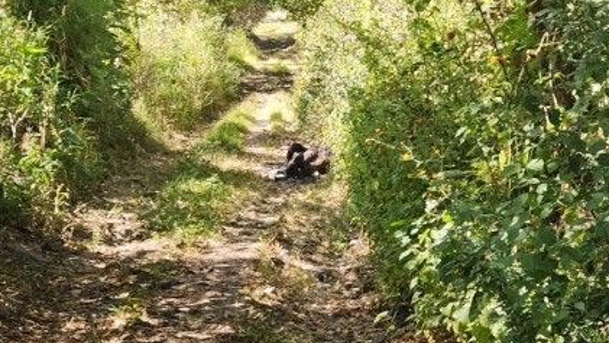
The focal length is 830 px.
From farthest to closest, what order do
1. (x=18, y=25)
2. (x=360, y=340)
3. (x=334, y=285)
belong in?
(x=18, y=25) → (x=334, y=285) → (x=360, y=340)

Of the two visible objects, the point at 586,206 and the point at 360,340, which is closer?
the point at 586,206

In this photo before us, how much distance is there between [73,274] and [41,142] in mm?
1798

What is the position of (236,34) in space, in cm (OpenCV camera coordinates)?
(-184, -378, 2311)

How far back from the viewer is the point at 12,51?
28.8ft

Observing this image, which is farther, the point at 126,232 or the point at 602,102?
the point at 126,232

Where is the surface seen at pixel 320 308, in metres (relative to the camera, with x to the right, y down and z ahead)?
(0.14, 1.17, 7.16)

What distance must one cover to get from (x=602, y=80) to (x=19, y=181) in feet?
20.6

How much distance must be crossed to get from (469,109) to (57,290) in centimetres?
413

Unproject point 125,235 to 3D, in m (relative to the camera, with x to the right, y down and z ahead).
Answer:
(-1.78, 0.64, 8.60)

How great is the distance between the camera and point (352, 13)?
10368 mm

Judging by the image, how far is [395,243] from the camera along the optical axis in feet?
19.9

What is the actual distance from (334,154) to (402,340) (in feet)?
17.3

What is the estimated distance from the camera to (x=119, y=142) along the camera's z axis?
37.6 feet

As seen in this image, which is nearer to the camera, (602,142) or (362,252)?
(602,142)

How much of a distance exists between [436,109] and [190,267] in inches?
117

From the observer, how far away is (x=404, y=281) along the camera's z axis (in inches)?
257

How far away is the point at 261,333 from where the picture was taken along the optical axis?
613cm

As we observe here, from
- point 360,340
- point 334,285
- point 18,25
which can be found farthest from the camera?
point 18,25

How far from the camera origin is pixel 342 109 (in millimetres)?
10001

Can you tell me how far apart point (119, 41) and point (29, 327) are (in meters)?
6.47

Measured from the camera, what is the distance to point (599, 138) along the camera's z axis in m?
3.31

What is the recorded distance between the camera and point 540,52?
4556mm
